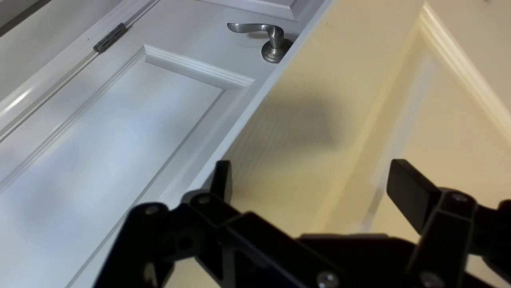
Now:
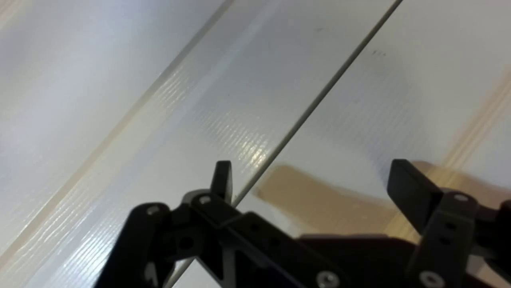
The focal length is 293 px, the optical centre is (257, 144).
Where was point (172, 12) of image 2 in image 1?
[167, 136]
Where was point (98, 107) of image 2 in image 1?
[132, 185]
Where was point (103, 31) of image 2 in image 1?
[129, 147]
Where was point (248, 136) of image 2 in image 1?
hidden
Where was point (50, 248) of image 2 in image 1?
hidden
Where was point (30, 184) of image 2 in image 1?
[96, 230]
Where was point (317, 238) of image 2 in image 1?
on the gripper
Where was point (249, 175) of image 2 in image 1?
hidden
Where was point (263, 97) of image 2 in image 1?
hidden
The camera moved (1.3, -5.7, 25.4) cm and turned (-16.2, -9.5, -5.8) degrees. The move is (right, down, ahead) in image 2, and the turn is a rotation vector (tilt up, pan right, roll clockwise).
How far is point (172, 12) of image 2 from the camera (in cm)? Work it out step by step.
Match in image 1: (167, 136)
Lens distortion: small
With the camera's turn undone = (167, 136) rotated by (16.2, 9.5, 5.8) degrees = (221, 45)
Shift in x = 221 - 172 = 49 px
Pixels from centre = 221 - 257 = -36 px
Depth = (focal length * move right - pixels from centre * move ahead) / shift = (293 * 1.3 - (-36) * 25.4) / 49 = (380.9 - (-914.4)) / 49 = 1295.3 / 49 = 26.4 cm
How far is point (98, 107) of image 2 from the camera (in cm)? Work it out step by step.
Match in image 1: (132, 185)
Lens distortion: small
With the camera's turn undone = (132, 185) rotated by (16.2, 9.5, 5.8) degrees = (187, 92)
Shift in x = 187 - 98 = 89 px
Pixels from centre = 187 - 257 = -70 px
Depth = (focal length * move right - pixels from centre * move ahead) / shift = (293 * 1.3 - (-70) * 25.4) / 89 = (380.9 - (-1778)) / 89 = 2158.9 / 89 = 24.3 cm
